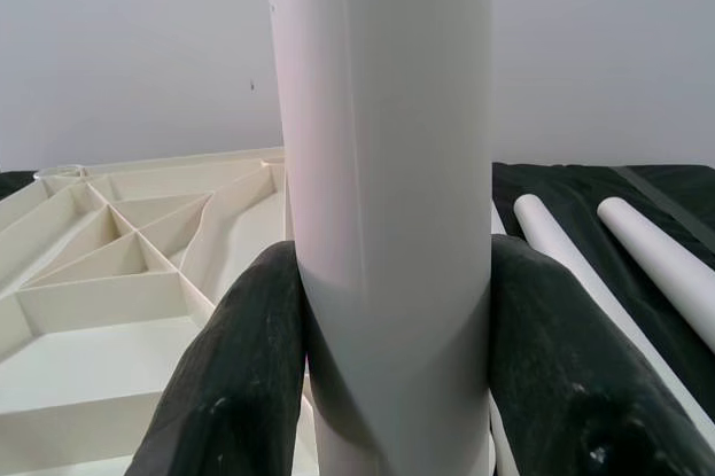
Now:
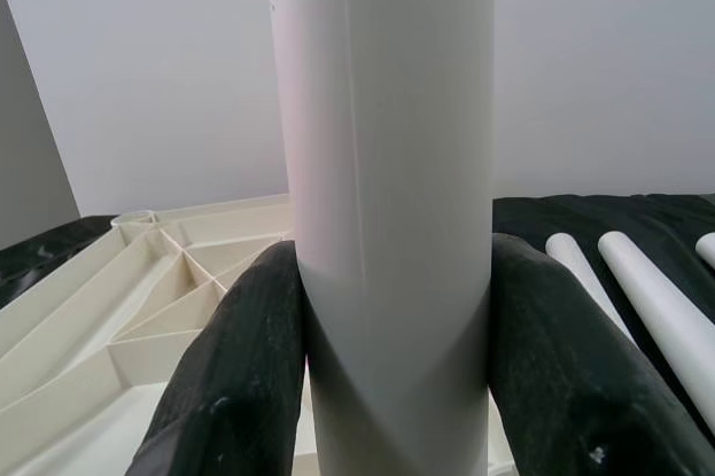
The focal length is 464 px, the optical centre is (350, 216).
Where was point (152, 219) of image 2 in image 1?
[79, 173]
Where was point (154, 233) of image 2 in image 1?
[80, 186]
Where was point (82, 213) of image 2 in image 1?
[1, 169]
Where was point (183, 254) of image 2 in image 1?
[107, 207]
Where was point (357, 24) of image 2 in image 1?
moved
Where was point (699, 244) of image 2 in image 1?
[604, 212]
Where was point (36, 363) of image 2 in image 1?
out of view
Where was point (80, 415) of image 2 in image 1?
out of view
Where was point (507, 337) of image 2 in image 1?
on the gripper
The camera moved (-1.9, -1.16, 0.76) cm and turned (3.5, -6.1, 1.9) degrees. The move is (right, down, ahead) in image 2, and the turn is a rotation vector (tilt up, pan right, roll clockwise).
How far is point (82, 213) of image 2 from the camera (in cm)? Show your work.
Match in image 1: (1, 169)
Lens distortion: small
With the camera's turn undone = (1, 169) rotated by (-3.5, 6.1, -1.9) degrees = (73, 210)
Disparity in x = 73 - 82 = -9 px, too small to triangulate
Estimated depth ≈ 77.6 cm
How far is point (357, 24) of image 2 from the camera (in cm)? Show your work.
Match in image 1: it moved, so can't triangulate
Estimated depth ≈ 6.4 cm
